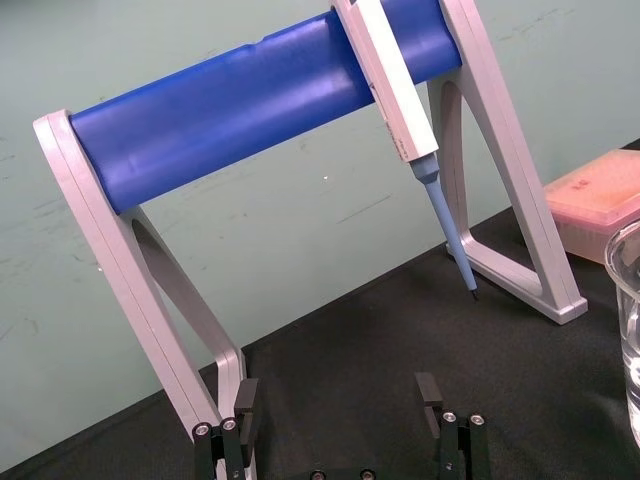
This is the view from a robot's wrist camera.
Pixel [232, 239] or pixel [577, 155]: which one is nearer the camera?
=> pixel [232, 239]
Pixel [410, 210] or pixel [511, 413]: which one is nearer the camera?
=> pixel [511, 413]
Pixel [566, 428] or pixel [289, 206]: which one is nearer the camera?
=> pixel [566, 428]
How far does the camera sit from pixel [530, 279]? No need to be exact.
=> 12 inches
